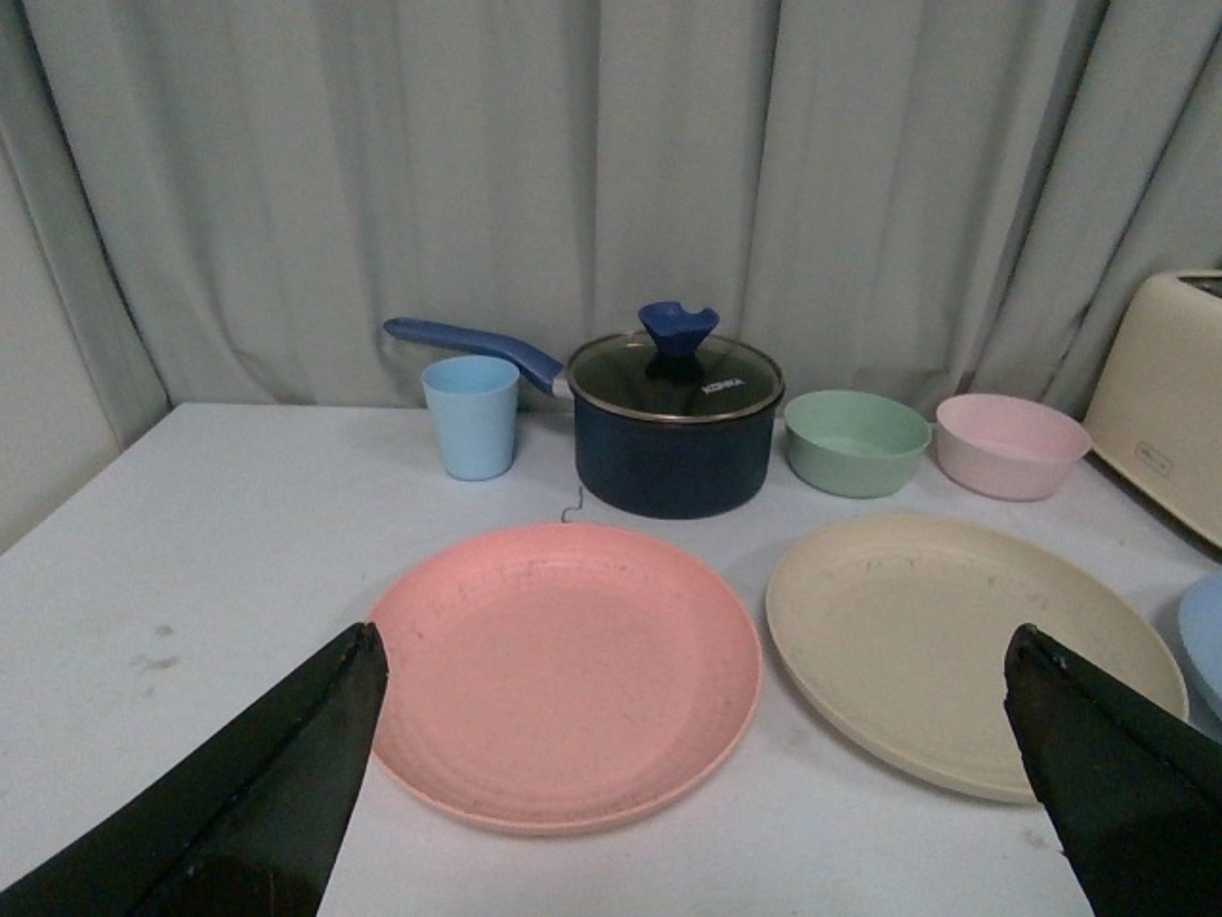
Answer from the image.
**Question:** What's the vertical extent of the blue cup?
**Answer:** Its top is 8.6 centimeters up.

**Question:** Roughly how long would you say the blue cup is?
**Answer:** Best guess, 10.4 centimeters.

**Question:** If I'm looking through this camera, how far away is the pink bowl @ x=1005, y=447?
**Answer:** Roughly 68.1 centimeters.

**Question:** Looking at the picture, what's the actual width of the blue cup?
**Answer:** 6.4 centimeters

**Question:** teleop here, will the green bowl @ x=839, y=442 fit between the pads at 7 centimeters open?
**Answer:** no

